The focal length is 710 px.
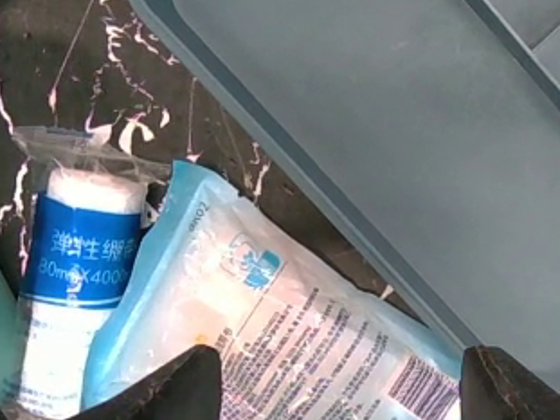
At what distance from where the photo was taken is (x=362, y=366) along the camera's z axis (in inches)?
9.20

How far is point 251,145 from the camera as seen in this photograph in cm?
25.0

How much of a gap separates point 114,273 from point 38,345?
0.114ft

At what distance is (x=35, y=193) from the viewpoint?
266 mm

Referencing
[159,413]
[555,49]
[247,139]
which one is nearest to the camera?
[159,413]

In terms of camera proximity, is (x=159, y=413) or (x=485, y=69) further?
(x=485, y=69)

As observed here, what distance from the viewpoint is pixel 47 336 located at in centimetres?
24.1

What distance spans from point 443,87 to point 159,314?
0.119m

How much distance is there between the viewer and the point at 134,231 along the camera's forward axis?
244 mm

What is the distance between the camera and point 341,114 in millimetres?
241

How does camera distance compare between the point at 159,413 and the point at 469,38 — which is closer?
the point at 159,413

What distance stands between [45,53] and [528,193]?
0.171 m

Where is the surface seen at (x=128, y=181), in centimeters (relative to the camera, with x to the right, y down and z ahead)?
(-4.9, -0.9, 24.5)

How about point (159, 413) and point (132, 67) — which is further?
point (132, 67)

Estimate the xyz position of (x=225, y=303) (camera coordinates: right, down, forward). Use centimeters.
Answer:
(-1.7, 3.1, 23.3)

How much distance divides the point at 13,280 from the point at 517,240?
18.3 centimetres

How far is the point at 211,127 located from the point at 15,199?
0.251ft

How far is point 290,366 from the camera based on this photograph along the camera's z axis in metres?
0.234

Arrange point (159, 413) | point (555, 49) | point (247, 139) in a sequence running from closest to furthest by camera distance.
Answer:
1. point (159, 413)
2. point (555, 49)
3. point (247, 139)

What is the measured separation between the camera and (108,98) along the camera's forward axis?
10.11 inches

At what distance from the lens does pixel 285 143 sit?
22.9 centimetres

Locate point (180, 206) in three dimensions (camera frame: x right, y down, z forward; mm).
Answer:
(-30, -1, 229)

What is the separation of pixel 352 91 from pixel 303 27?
2.6 cm
